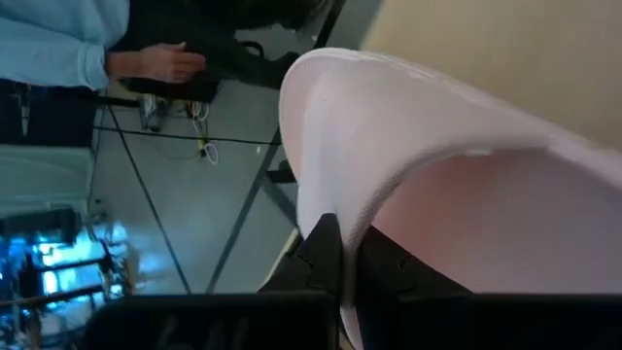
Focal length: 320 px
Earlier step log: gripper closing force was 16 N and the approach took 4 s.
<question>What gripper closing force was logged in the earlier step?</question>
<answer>16 N</answer>
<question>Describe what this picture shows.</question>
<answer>A dark gripper holds the edge of a pale pinkish, fabric-like item near a light tan surface, with a person's arm, cables and a grey floor in the sideways background.</answer>
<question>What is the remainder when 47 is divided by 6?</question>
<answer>The remainder is 5.</answer>
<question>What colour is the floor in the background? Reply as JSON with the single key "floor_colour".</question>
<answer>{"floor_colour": "grey"}</answer>
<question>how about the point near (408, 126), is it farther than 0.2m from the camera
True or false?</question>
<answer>false</answer>
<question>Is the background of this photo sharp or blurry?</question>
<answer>The background is rather blurry, with little fine detail visible.</answer>
